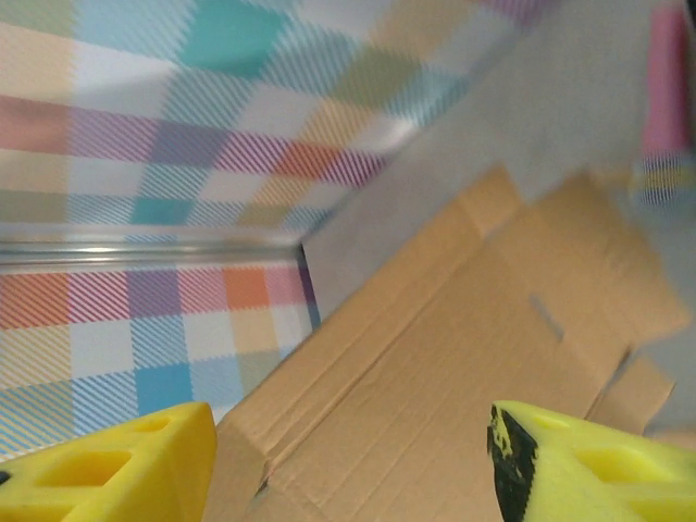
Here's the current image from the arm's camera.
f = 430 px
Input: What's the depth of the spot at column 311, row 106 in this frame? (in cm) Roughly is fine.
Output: 53
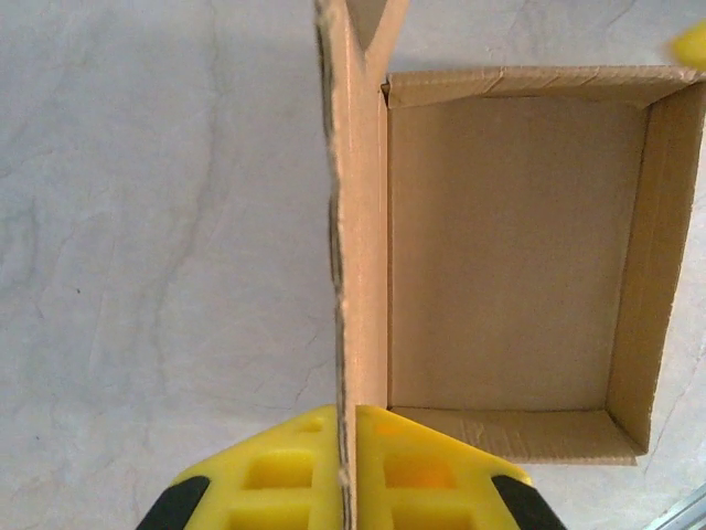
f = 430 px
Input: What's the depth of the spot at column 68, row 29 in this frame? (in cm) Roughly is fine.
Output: 28
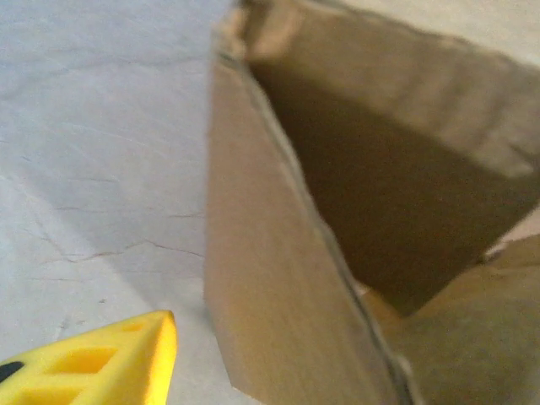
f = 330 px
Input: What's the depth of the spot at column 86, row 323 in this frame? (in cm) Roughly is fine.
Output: 14
